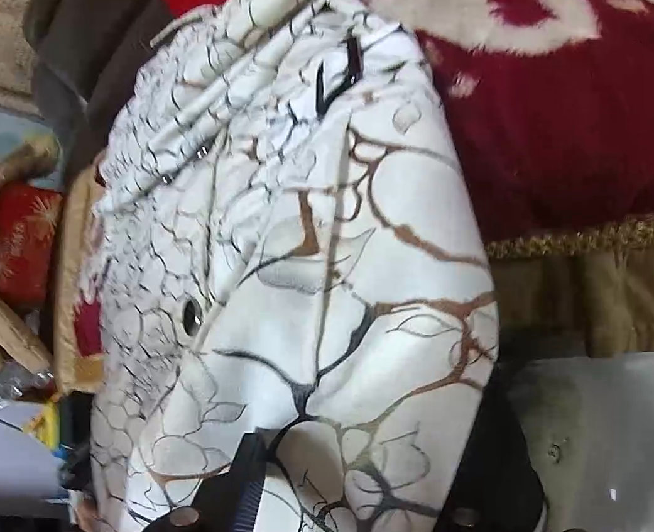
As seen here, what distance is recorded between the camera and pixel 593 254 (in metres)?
0.124

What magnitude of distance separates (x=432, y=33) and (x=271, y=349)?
146 millimetres

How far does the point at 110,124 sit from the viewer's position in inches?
30.42

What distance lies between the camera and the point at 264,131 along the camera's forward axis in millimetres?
182

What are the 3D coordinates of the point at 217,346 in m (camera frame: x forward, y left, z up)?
(0.125, 0.037, -0.027)

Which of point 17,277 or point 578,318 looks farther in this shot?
point 17,277

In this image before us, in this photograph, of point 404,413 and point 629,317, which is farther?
point 629,317

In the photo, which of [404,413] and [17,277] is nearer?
[404,413]

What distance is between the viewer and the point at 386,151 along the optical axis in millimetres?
114

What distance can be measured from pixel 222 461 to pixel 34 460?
2.035 metres

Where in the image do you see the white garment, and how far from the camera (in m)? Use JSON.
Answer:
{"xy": [310, 288], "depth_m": 0.113}

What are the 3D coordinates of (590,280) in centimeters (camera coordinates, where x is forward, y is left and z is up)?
(13.0, -10.7, -0.1)

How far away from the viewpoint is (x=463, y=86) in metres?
0.133

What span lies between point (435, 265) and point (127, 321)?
259 millimetres

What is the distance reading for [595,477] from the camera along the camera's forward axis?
0.996ft

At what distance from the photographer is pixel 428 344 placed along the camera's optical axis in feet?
0.298

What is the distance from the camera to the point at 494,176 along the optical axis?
0.431 feet

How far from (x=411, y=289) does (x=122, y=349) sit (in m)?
0.250
